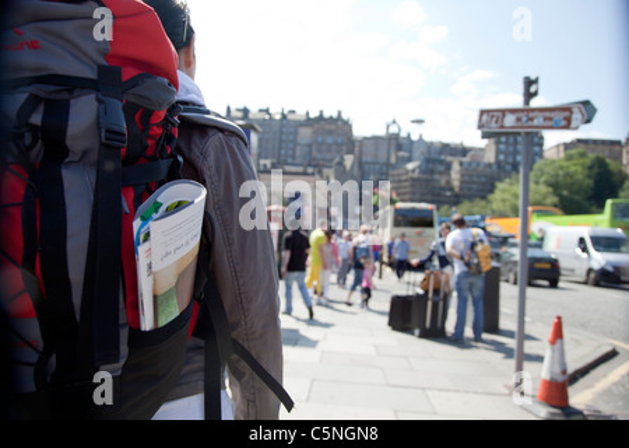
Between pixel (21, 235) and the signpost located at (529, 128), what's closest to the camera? Pixel (21, 235).
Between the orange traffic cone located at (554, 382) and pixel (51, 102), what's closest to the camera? Pixel (51, 102).
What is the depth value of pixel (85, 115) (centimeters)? Roughly 162.6 centimeters.
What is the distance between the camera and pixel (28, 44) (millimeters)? Roughly 1625 millimeters.
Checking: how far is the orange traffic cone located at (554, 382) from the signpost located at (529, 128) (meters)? Roughly 2.067 meters.
